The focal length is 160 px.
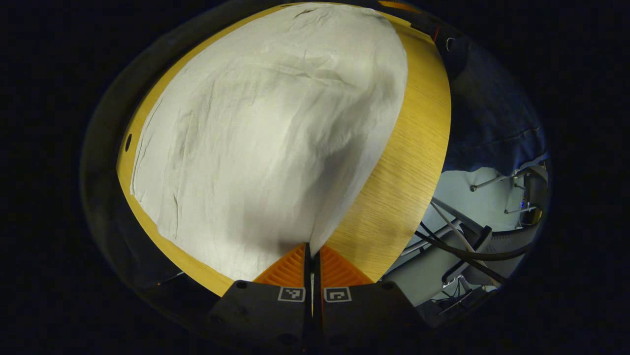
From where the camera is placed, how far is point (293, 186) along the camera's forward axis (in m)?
0.138

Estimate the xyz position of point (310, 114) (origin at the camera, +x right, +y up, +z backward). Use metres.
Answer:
(-0.004, 0.066, -0.128)

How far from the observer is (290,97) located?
128mm

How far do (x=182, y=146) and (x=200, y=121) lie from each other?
41mm

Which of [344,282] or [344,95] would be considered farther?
[344,95]

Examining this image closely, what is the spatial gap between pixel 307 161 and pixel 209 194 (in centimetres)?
11.2

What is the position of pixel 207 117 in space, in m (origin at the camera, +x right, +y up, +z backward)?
(-0.119, 0.080, -0.133)

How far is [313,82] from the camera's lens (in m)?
0.126

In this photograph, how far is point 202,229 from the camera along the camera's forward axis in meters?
0.147

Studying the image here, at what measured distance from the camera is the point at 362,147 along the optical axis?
5.11 inches

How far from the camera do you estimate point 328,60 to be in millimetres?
121

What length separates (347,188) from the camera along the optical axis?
0.441 ft

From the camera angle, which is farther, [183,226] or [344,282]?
[183,226]

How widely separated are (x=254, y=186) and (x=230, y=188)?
27 mm

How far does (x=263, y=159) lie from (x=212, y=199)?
7.6cm

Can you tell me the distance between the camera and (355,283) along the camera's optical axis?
7.0 cm

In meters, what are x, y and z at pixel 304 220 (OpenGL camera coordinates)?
(-0.009, -0.042, -0.140)

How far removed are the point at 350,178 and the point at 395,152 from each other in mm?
57

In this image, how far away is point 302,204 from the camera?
5.48 inches

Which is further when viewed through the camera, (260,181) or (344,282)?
(260,181)

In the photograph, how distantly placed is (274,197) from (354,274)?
0.098m
